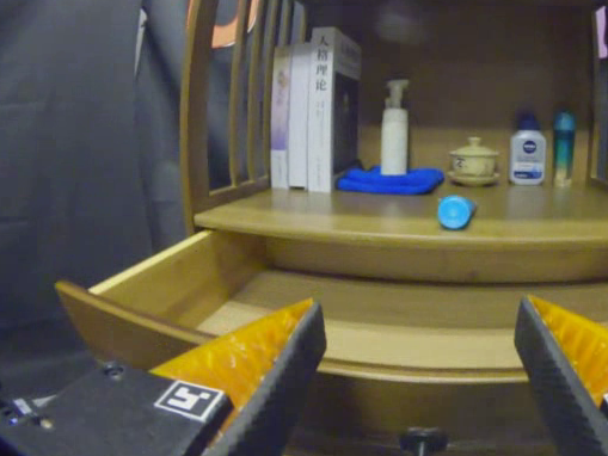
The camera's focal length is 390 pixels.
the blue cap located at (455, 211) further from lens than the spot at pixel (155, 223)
no
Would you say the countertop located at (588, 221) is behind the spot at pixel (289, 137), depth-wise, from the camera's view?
no
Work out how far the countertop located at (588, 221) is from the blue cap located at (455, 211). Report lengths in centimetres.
15.2 cm
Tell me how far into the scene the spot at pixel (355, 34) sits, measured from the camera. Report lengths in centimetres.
63.0 cm
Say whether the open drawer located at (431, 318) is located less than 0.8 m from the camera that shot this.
yes
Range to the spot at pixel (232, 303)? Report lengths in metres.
0.439 m
